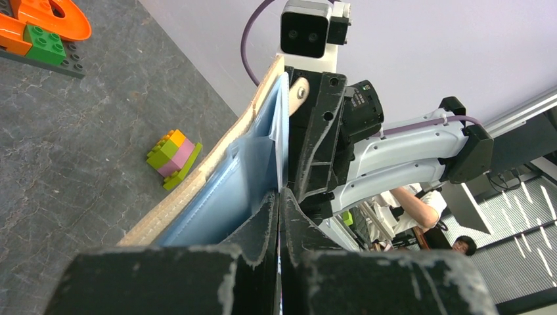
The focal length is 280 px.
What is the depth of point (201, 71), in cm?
69.1
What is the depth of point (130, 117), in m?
0.404
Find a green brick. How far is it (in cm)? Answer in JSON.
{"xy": [47, 52], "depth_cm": 31.2}
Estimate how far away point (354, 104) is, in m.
0.319
